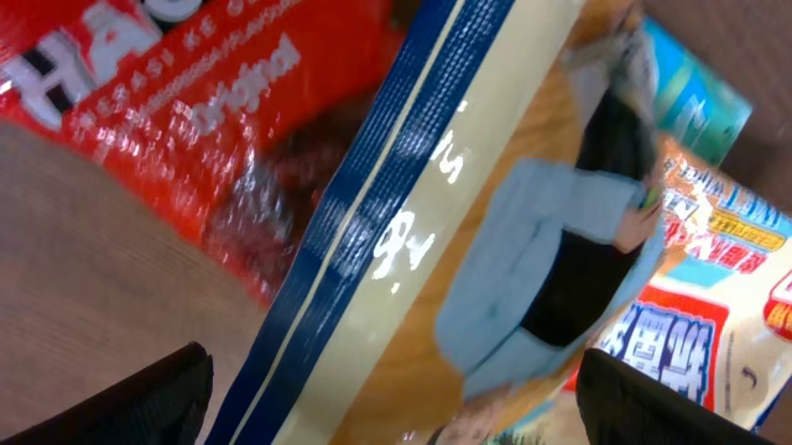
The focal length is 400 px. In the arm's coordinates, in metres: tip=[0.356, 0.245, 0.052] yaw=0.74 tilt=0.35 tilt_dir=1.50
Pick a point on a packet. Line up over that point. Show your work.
Packet: pixel (483, 218)
Spot straight below the gripper: (391, 368)
Offset right in the picture ≈ 0.008 m
Offset up in the picture ≈ 0.041 m
Picture right, in the arm's axes = (cos(yaw), sin(yaw)) = (cos(0.74), sin(0.74)) = (0.738, 0.674)
Picture up, in the arm's axes = (-sin(yaw), cos(yaw)) = (-0.674, 0.738)
Move = offset right × picture right + offset up × picture up = 0.008 × (0.738, 0.674) + 0.041 × (-0.674, 0.738) = (-0.022, 0.036) m
Target = tip + move = (0.356, 0.245) + (-0.022, 0.036) = (0.334, 0.281) m
Length of the move = √((-0.022)² + 0.036²) = 0.042 m
Lined up already (within 0.02 m)? 0.042 ≥ 0.02, so no
